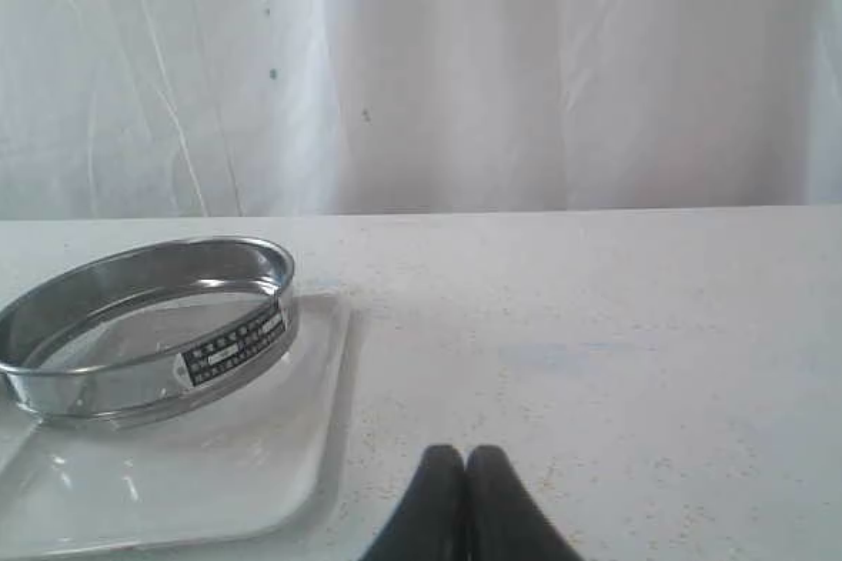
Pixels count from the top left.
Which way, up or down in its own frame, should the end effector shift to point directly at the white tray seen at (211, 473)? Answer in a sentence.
In the gripper frame, pointing straight at the white tray seen at (211, 473) requires the gripper to move down.
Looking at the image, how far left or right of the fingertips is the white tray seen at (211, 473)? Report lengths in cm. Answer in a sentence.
The left/right displacement of the white tray seen at (211, 473) relative to the tool tip is 13.8 centimetres left.
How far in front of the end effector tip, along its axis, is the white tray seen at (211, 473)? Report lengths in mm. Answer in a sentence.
The axial distance from the jaws to the white tray seen at (211, 473) is 255 millimetres.
